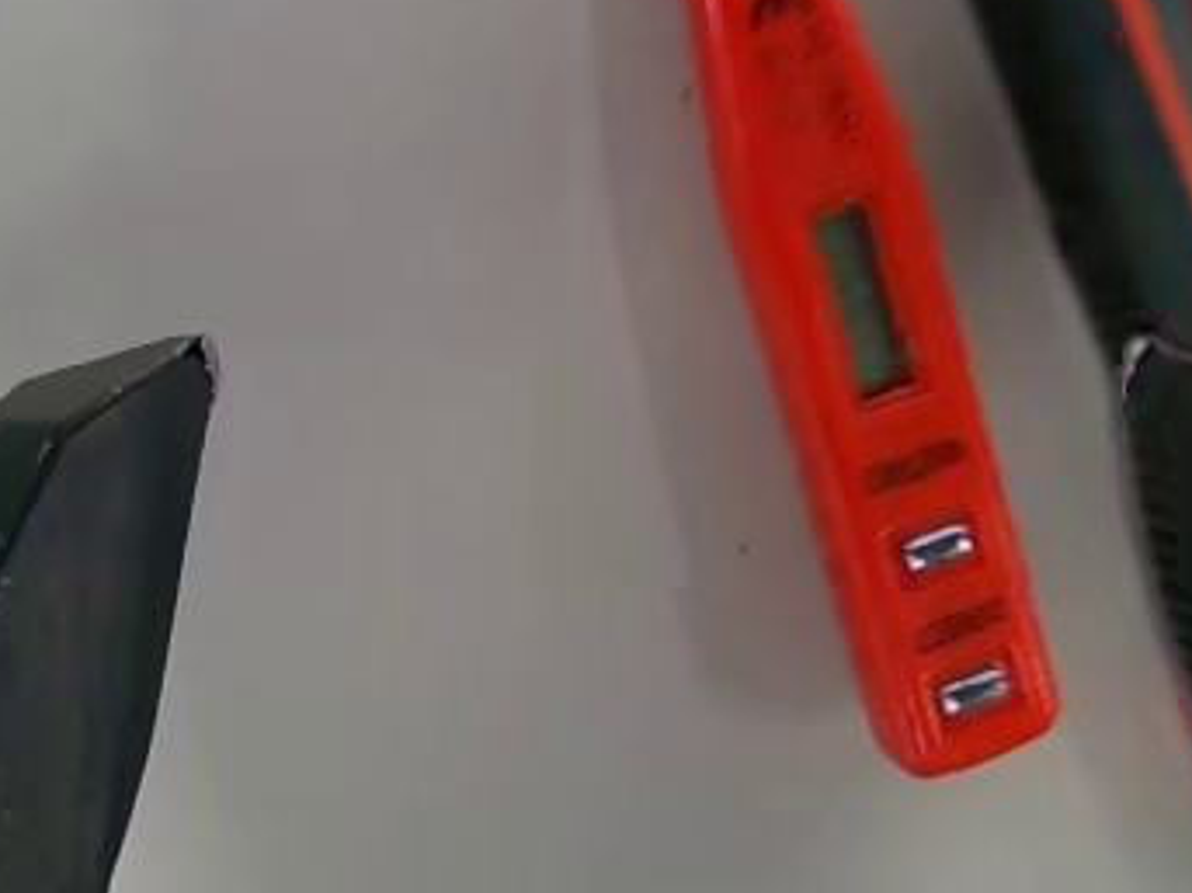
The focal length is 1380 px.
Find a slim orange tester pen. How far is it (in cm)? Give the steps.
Location: (835, 224)
Edge pixels: (710, 144), (883, 94)
Size in the image = √((883 − 710)² + (144 − 94)²) = 180 px
True size ≈ 1.6 cm
Depth = focal length × true size / size in the image = 1380 × 1.6 / 180 = 12.3 cm
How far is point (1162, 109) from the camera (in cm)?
12.2
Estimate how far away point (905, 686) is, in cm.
12.5
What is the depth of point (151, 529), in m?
0.090
